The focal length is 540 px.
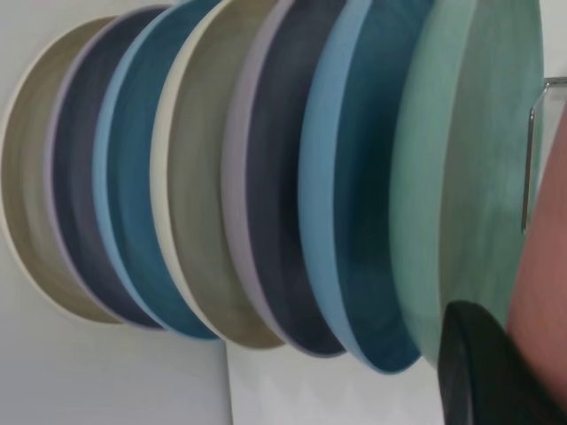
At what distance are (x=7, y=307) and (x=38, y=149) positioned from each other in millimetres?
98

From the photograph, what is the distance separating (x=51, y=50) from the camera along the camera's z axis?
1.029ft

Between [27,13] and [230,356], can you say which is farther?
[230,356]

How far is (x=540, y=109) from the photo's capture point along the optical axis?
1.080 ft

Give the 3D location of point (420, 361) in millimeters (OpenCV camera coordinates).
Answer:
(97, 106, 406)

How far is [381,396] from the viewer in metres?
0.425

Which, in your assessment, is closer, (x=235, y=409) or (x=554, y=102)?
(x=554, y=102)

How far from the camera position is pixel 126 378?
1.319ft

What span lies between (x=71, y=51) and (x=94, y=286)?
14.0 centimetres

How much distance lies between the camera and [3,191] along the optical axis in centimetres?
30.0

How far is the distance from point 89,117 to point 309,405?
0.972ft

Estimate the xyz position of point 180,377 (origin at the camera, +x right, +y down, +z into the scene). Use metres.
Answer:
(-0.091, 0.132, 0.452)

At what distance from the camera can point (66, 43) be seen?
319 millimetres

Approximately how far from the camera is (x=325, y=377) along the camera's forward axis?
1.463 ft

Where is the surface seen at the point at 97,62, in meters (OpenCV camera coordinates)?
(-0.102, -0.084, 0.293)

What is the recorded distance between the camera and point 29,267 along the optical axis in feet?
1.015

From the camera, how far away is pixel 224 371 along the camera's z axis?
493mm

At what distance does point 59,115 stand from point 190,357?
0.836 feet

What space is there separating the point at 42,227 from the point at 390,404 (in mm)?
281

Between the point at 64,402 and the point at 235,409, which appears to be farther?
the point at 235,409

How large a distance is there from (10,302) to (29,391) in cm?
5.9
